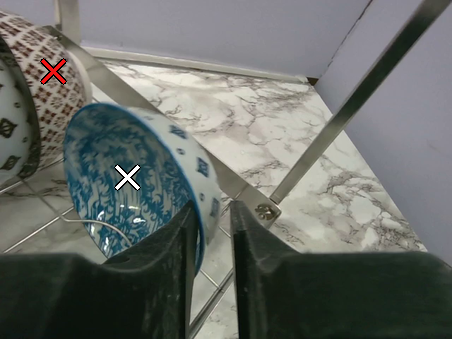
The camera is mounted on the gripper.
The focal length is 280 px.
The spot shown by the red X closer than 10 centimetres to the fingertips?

Nope

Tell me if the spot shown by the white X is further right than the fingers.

Nope

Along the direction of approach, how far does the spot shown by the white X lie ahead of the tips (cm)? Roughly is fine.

Approx. 4 centimetres

